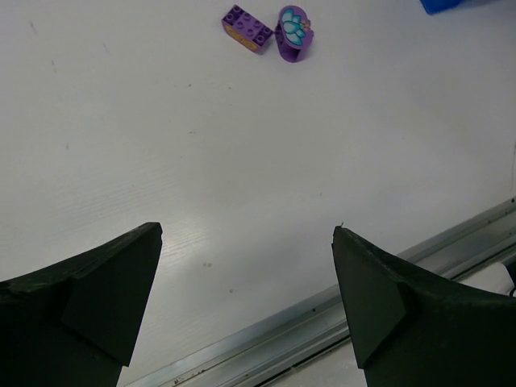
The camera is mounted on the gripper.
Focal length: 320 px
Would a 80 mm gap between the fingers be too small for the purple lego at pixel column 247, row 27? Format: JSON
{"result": false}
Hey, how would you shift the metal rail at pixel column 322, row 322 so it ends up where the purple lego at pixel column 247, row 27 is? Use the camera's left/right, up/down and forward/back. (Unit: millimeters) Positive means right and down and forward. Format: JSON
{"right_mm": -91, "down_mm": -366, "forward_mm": 29}
